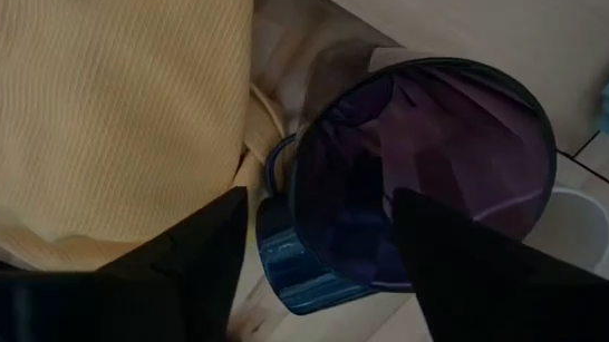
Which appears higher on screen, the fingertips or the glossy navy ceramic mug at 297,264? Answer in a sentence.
The fingertips are higher in the photo.
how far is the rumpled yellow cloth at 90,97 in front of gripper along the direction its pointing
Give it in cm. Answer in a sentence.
Moving straight along its axis, the tool tip reaches the level of the rumpled yellow cloth at 90,97 after 9.5 cm.
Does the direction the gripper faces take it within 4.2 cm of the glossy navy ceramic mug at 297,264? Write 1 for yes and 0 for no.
0
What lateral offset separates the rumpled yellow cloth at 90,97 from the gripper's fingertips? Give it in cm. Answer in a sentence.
The lateral offset of the rumpled yellow cloth at 90,97 from the gripper fingertips is 12.1 cm left.
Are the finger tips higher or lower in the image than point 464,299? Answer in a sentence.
The finger tips are higher in the image.
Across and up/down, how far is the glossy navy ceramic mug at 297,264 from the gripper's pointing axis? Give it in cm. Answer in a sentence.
To center the glossy navy ceramic mug at 297,264 on the tool axis, the gripper moves 0.8 cm left and 9.8 cm down.
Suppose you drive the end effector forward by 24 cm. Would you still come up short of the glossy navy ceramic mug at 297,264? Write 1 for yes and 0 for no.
0
